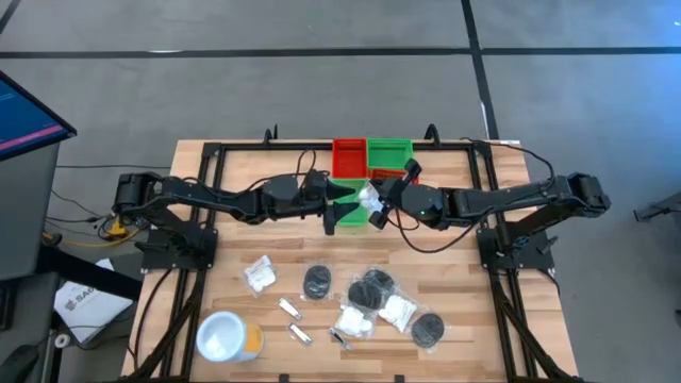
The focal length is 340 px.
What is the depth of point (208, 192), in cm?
72.5
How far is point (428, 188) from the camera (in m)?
0.675
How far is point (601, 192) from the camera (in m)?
0.673
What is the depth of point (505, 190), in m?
0.691
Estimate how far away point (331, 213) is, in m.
0.765
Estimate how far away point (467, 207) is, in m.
0.700
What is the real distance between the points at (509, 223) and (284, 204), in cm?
58.9
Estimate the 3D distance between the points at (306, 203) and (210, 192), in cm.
21.5
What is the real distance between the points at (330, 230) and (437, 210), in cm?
24.0
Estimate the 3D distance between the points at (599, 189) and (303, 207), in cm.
61.8
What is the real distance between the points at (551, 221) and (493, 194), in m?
0.192
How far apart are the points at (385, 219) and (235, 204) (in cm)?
34.6
